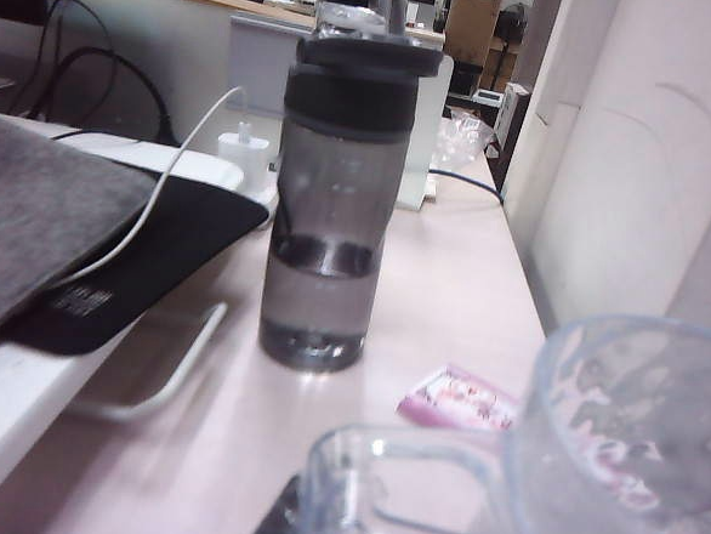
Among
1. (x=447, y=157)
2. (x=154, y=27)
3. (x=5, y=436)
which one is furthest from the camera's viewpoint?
(x=447, y=157)

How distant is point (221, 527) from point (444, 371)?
0.552 ft

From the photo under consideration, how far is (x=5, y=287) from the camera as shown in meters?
0.241

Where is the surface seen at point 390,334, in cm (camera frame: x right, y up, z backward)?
(2.5, -4.8, -39.4)

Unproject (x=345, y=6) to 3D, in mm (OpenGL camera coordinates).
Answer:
(-5, 133, -284)

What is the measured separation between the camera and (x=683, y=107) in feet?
1.158

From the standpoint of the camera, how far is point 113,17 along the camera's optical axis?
565 mm

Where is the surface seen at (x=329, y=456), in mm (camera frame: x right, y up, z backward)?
(-13, -94, -272)

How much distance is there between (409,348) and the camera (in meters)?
0.380

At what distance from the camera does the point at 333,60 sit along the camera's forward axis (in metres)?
0.261

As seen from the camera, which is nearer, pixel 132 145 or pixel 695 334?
pixel 695 334

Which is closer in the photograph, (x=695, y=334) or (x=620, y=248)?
(x=695, y=334)

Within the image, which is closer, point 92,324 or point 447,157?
point 92,324

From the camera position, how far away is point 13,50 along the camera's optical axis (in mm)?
546

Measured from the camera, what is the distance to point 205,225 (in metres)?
0.353

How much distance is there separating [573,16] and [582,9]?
0.011 m

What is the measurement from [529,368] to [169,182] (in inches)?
11.44

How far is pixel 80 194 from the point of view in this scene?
30.7cm

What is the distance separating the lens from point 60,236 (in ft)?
0.909

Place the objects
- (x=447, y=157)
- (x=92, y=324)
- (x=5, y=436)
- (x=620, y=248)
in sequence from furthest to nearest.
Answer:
1. (x=447, y=157)
2. (x=620, y=248)
3. (x=92, y=324)
4. (x=5, y=436)

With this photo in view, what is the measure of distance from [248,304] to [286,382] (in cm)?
8.8

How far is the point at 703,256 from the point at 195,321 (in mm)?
307

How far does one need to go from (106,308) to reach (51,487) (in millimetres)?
80
